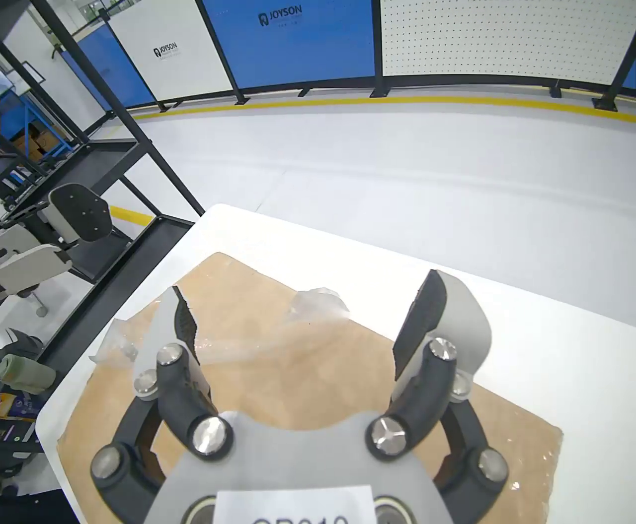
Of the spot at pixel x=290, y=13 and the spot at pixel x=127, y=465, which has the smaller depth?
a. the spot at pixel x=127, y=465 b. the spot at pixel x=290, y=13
a
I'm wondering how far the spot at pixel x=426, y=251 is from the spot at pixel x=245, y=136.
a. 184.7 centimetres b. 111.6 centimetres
a
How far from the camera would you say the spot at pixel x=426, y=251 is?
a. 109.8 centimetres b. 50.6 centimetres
a
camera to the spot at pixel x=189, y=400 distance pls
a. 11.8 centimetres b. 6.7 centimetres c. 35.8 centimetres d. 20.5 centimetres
b
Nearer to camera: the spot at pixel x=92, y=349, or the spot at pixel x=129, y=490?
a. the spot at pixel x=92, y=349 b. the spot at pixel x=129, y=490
b
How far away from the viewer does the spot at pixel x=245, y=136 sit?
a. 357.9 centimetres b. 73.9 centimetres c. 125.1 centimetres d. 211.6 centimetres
d
